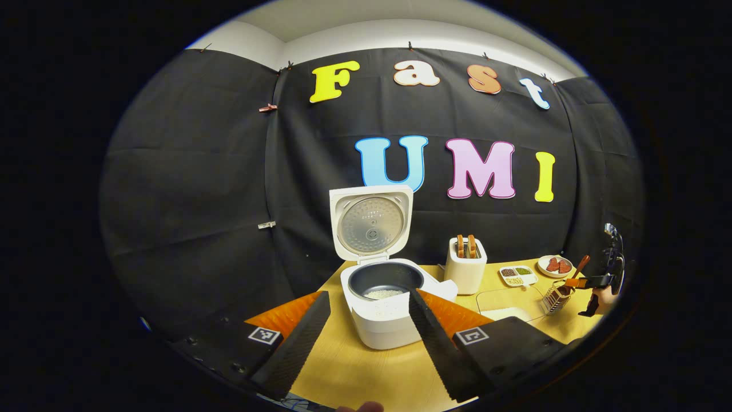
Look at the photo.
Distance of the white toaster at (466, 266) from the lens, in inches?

19.1 inches.

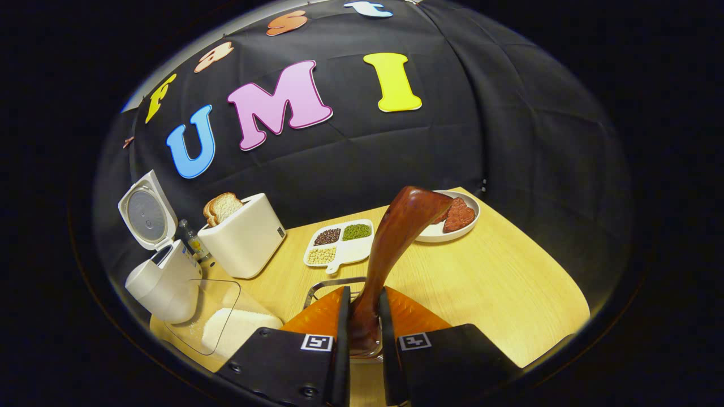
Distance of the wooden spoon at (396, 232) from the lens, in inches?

3.7 inches.

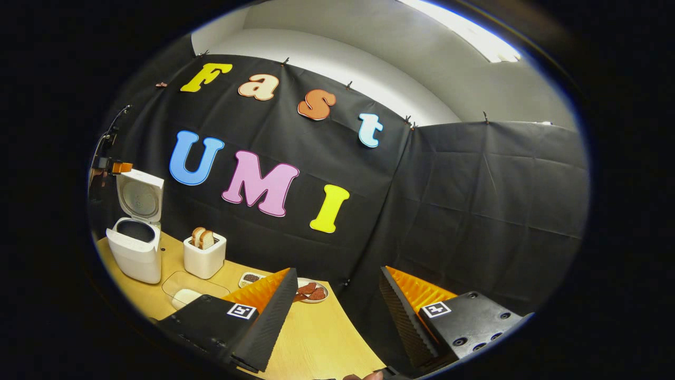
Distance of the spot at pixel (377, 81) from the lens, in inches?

57.0 inches.

